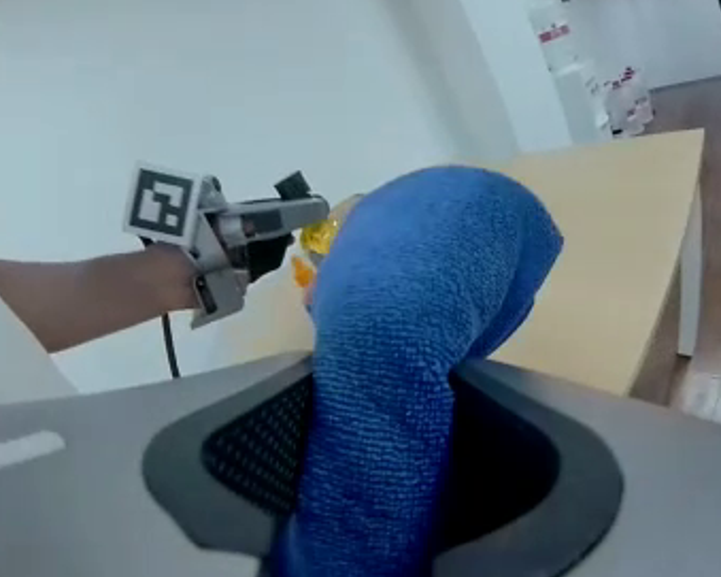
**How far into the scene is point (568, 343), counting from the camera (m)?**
That's 0.342 m.

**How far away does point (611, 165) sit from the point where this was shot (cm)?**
That's 57.3 cm.

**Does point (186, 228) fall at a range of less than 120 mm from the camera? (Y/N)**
N

